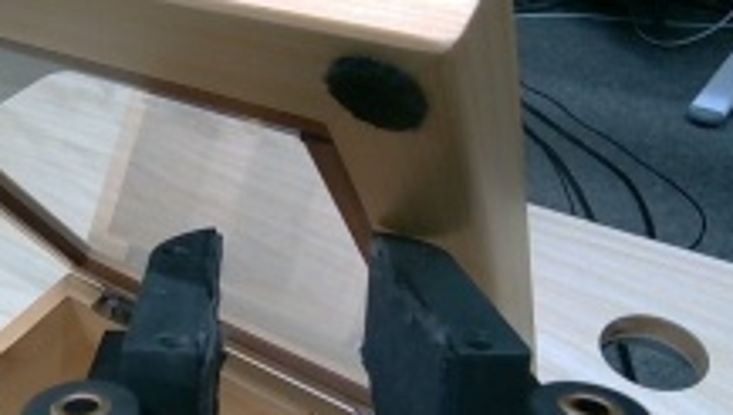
* **far object the surface at column 35, row 379 vs the surface at column 650, row 59:** The surface at column 650, row 59.
* **depth at the surface at column 565, row 258:** 45.0cm.
* **the surface at column 65, row 372 distance from the surface at column 572, row 298:** 27.3cm.
* **estimated depth of the surface at column 32, row 325:** 31.1cm.
* **which farther the surface at column 65, row 372 vs the surface at column 673, row 156:** The surface at column 673, row 156.
* **depth reading for the surface at column 572, row 298:** 42.5cm.
